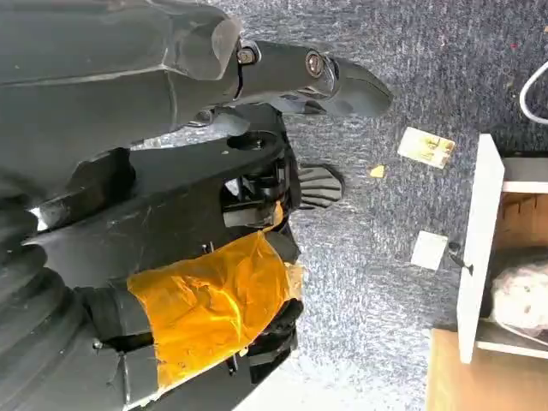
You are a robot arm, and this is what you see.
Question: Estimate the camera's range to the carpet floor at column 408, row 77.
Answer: About 56 centimeters.

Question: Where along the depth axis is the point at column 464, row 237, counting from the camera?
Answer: About 65 centimeters.

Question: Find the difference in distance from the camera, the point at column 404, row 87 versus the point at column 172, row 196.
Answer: About 32 centimeters.

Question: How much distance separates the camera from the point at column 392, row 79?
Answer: About 57 centimeters.

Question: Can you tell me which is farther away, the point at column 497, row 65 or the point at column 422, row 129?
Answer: The point at column 422, row 129.

